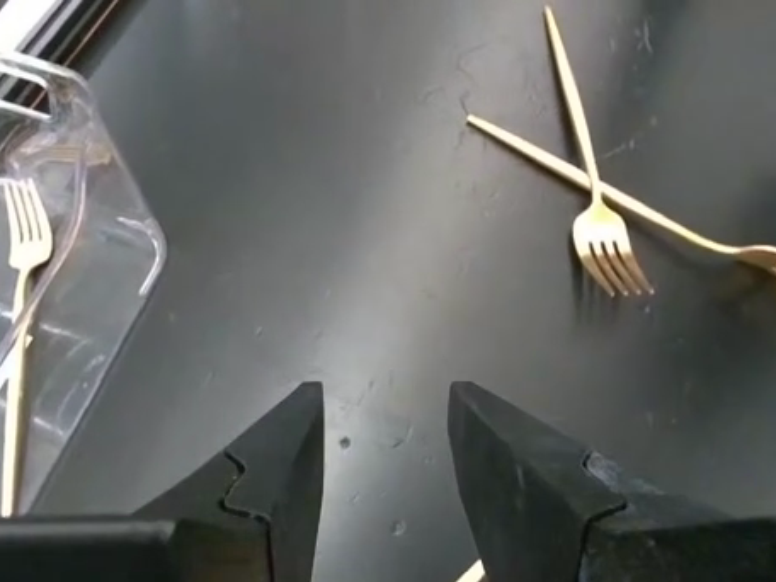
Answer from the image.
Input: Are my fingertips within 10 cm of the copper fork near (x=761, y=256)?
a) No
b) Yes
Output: a
